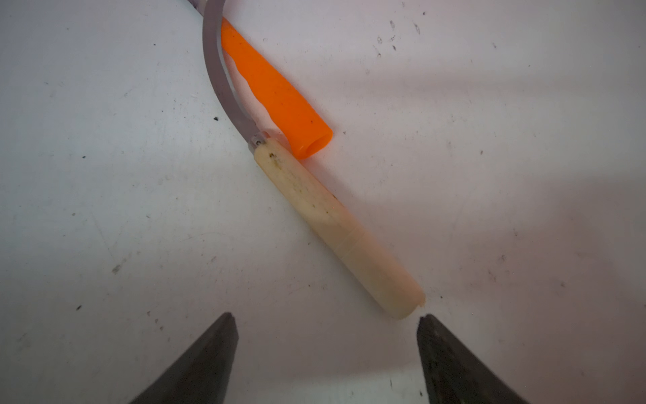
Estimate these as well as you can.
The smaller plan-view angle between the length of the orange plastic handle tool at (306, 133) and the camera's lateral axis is 50 deg.
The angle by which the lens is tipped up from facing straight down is 17 deg.
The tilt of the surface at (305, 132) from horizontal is 10 deg.
